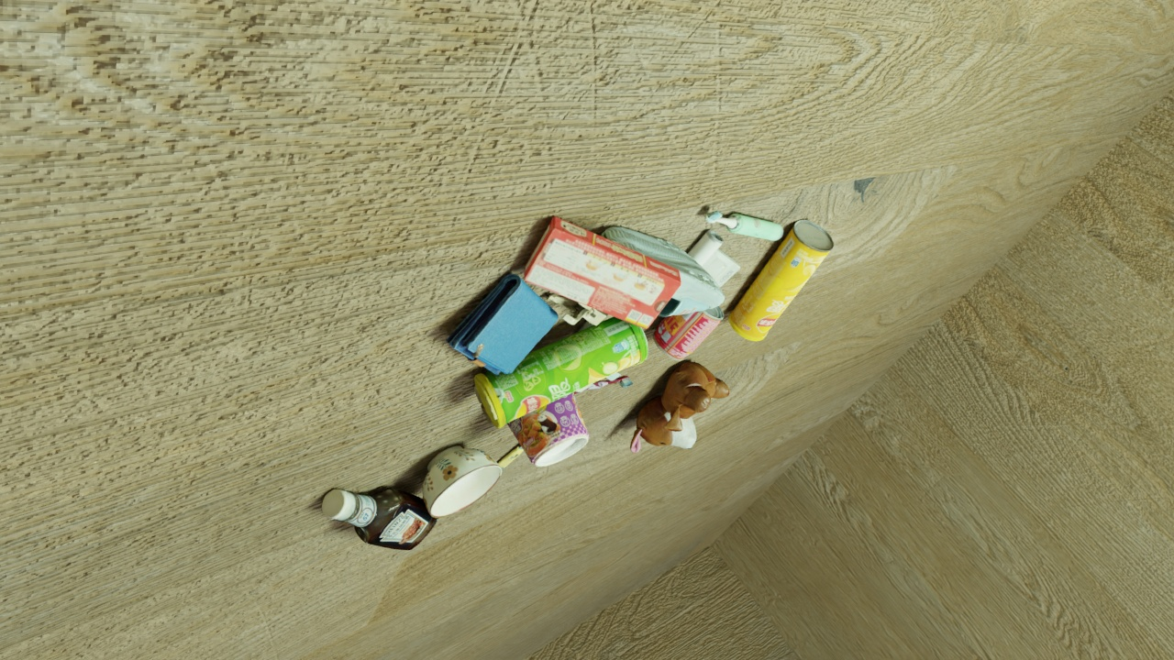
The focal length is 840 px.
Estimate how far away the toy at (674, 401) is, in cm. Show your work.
Edge pixels: (697, 362), (634, 452)
True span parallel to the image plane ≈ 19.7 cm
Span in the image = √((697 − 634)² + (452 − 362)²) = 110 px
Depth = focal length × true span / span in the image = 840 × 19.7 / 110 = 150.4 cm
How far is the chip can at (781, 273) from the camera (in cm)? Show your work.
Edge pixels: (820, 226), (739, 335)
True span parallel to the image plane ≈ 21.8 cm
Span in the image = √((820 − 739)² + (335 − 226)²) = 136 px
Depth = focal length × true span / span in the image = 840 × 21.8 / 136 = 134.6 cm
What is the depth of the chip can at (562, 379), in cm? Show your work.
Edge pixels: (481, 404), (646, 335)
True span parallel to the image plane ≈ 22.4 cm
Span in the image = √((646 − 481)² + (404 − 335)²) = 179 px
Depth = focal length × true span / span in the image = 840 × 22.4 / 179 = 105.1 cm
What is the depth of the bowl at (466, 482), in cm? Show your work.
Edge pixels: (428, 513), (499, 464)
True span parallel to the image plane ≈ 11.8 cm
Span in the image = √((499 − 428)² + (513 − 464)²) = 86 px
Depth = focal length × true span / span in the image = 840 × 11.8 / 86 = 115.3 cm
